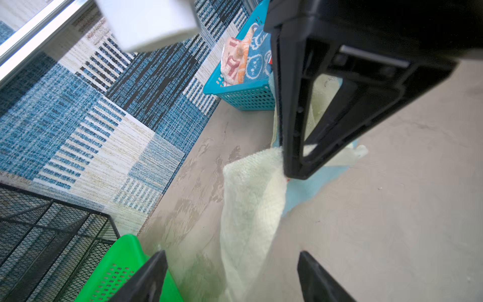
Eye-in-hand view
[INFO] jaw alignment to the blue basket located at (250, 96): 4.3 cm right and 1.7 cm up
[INFO] the green basket located at (124, 258) depth along approach from the fingertips: 13.4 cm
[INFO] gripper advance needed to reach the blue basket located at (250, 96): 29.7 cm
[INFO] fingertip-to-green basket located at (124, 258) lateral offset: 19.6 cm left
